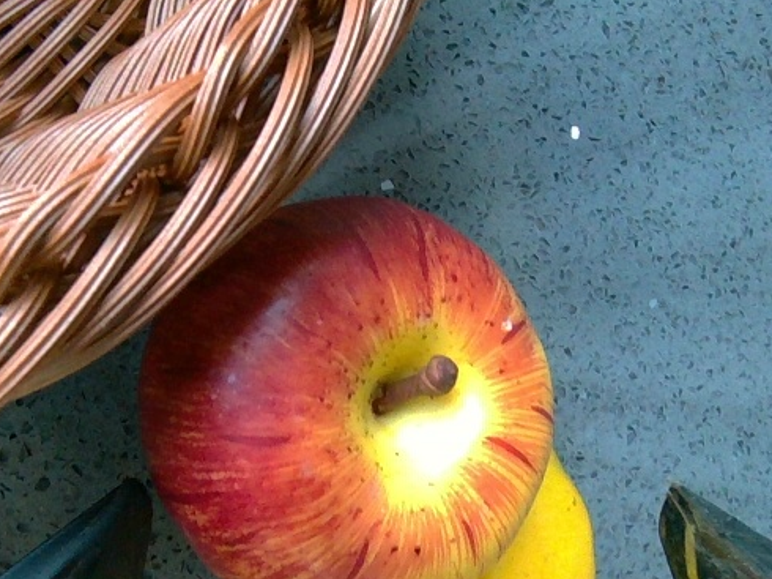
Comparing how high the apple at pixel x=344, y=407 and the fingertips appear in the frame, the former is higher.
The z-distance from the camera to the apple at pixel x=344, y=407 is 0.09 meters.
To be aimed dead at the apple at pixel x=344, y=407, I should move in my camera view up.
